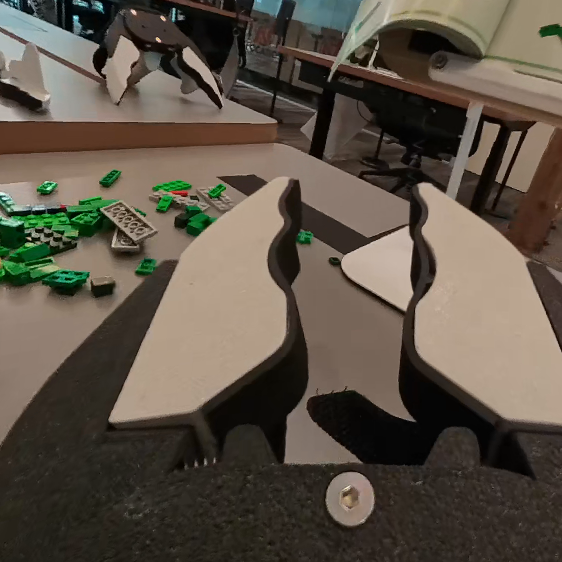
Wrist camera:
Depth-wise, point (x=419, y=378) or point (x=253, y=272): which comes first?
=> Point (x=419, y=378).
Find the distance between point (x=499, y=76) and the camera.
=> 22.7 centimeters.
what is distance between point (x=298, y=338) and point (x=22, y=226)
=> 26.3 centimeters.
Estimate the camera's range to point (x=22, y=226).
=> 28.4 centimeters.
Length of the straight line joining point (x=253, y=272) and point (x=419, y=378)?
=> 4.1 centimeters.
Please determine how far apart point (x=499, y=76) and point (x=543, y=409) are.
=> 24.6 centimeters.
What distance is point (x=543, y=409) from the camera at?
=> 6.1 centimeters.
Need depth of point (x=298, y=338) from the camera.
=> 7.9 centimeters.
